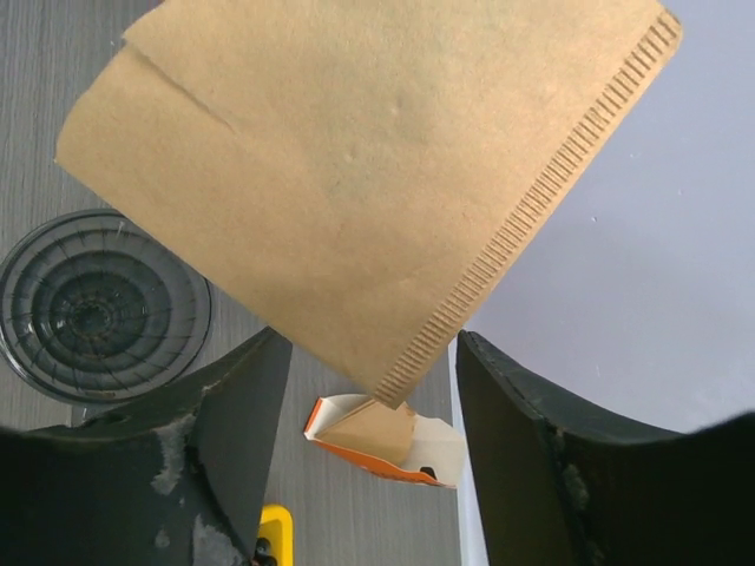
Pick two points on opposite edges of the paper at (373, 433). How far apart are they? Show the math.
Real size ~ 18.4 cm
Opposite edges: (312, 410), (462, 468)
Size in the image = sqrt((462 - 312)**2 + (468 - 410)**2) = 161 px
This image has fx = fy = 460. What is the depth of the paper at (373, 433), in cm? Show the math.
Distance = focal length * real size / size in the image = 460 * 18.4 / 161 = 52.6 cm
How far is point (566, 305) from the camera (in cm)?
62.3
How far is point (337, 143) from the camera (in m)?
0.107
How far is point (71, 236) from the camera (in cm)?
24.3
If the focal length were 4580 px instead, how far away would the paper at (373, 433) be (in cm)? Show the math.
Distance = focal length * real size / size in the image = 4580 * 18.4 / 161 = 523.4 cm
